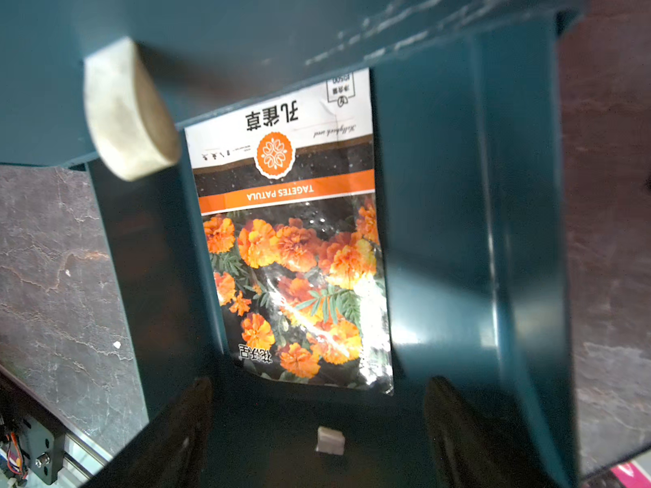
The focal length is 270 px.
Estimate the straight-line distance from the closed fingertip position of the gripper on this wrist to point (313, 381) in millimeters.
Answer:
84

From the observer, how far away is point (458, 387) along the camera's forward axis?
0.154 metres

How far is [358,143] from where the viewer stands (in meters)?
0.142

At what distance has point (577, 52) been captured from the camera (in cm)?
12.0

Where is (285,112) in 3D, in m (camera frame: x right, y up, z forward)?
(-0.022, 0.068, 0.149)

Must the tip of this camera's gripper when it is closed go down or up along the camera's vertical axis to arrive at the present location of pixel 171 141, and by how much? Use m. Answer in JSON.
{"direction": "up", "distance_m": 0.069}

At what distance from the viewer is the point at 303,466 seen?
148 mm

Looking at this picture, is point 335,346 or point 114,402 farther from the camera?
point 114,402

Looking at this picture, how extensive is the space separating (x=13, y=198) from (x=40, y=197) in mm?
46

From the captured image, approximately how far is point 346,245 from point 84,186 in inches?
9.17

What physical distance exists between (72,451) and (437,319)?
1.289 feet

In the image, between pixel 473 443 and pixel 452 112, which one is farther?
pixel 452 112

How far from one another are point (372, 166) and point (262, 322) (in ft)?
0.367

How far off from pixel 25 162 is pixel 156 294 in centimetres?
7.9

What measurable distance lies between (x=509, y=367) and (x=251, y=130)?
0.591 feet

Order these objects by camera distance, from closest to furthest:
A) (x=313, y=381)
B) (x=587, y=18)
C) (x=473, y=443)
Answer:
(x=473, y=443)
(x=587, y=18)
(x=313, y=381)

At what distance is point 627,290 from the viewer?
127mm

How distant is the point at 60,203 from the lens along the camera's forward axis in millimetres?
236

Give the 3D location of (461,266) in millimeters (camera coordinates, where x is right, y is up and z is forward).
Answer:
(70, -11, 145)

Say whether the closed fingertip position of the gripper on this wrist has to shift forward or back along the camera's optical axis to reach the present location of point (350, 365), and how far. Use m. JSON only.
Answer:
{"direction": "forward", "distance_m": 0.069}

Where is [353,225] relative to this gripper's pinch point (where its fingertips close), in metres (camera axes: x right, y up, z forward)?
(0.019, 0.059, 0.054)

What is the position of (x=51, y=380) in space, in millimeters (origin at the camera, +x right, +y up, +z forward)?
(-291, -134, 278)

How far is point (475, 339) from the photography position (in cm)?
14.8

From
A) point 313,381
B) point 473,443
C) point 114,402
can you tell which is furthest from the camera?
point 114,402

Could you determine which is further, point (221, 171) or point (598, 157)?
point (221, 171)

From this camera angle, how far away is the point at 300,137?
0.488ft

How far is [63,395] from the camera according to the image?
27.4 centimetres
